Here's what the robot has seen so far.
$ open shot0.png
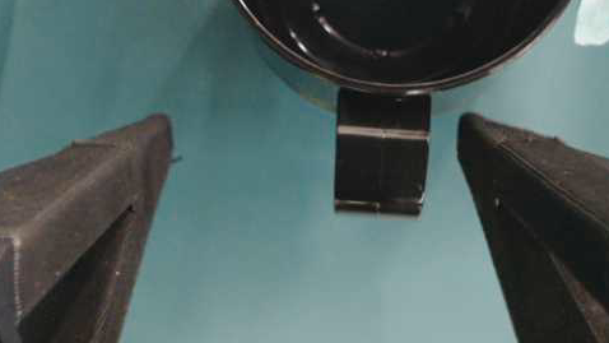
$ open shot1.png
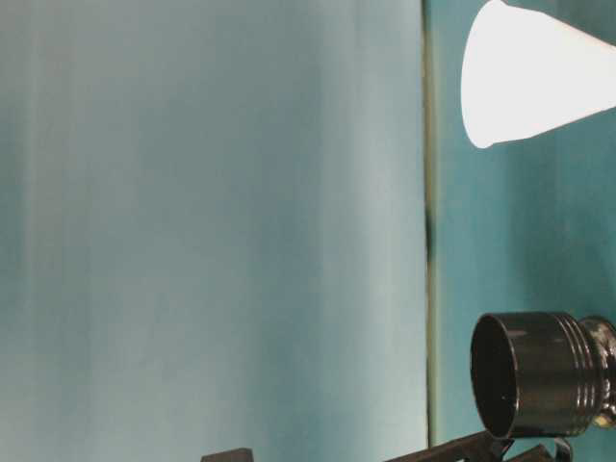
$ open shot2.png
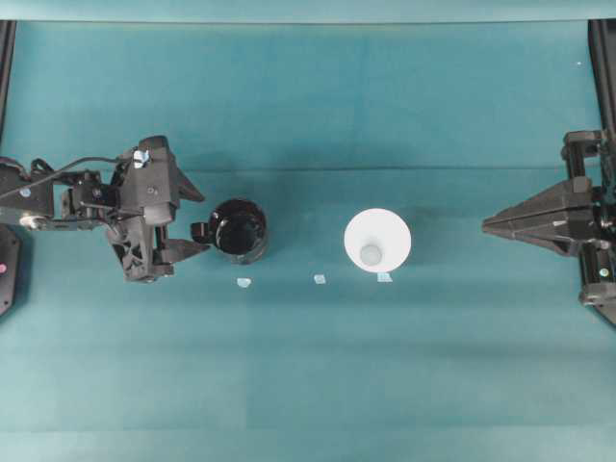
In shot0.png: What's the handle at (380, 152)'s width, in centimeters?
Somewhere near 1.7cm.
